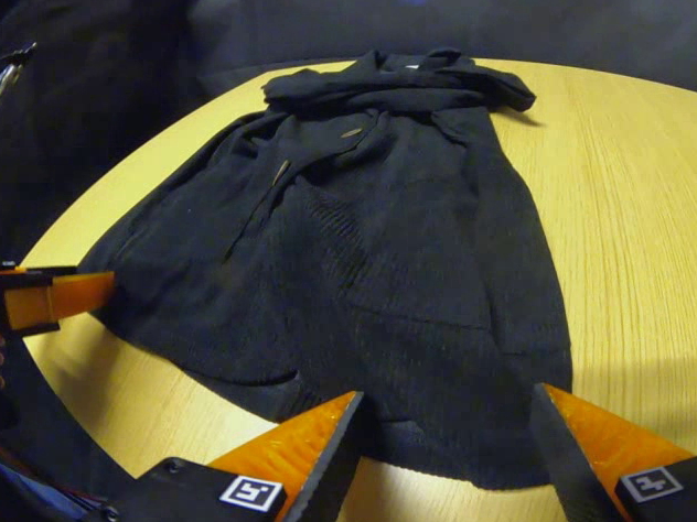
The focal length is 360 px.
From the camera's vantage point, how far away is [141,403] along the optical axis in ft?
0.56

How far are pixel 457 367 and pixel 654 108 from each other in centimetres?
46.7

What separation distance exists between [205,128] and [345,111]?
249 millimetres

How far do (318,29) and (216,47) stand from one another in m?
0.38

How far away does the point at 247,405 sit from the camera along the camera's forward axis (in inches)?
6.13

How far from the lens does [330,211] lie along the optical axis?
0.22m

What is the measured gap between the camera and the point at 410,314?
0.522ft

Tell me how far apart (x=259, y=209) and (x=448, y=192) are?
5.21 inches

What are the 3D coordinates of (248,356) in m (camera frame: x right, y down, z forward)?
(-0.052, 0.052, 0.174)

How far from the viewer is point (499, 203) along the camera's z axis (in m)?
0.21

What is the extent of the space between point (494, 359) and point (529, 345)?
0.02 m

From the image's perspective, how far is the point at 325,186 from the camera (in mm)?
263

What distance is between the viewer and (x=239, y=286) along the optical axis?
0.21 meters

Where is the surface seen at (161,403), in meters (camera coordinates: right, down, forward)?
(-0.109, 0.084, 0.167)

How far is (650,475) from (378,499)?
3.90 inches

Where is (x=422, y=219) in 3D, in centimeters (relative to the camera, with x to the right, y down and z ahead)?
(4.4, -2.9, 21.3)

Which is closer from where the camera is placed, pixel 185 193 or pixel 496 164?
pixel 496 164

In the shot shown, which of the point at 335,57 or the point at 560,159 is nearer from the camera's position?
the point at 560,159

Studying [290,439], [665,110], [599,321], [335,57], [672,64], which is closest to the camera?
[290,439]

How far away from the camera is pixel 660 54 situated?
391 millimetres

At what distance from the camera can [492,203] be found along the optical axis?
21.2 centimetres

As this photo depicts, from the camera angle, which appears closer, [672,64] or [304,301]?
[304,301]

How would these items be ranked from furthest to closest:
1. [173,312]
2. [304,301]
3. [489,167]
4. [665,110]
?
[665,110] > [489,167] > [173,312] > [304,301]
